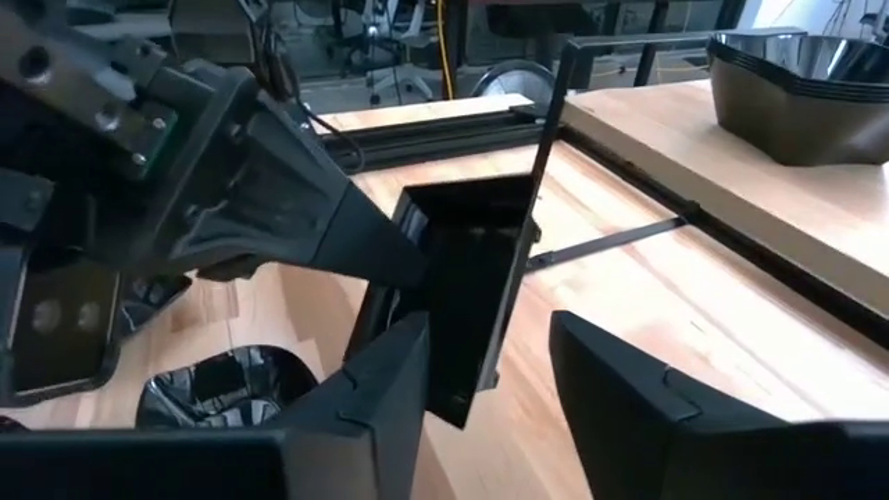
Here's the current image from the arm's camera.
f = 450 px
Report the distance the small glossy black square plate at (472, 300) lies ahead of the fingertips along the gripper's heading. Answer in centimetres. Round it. About 2 centimetres along the axis.
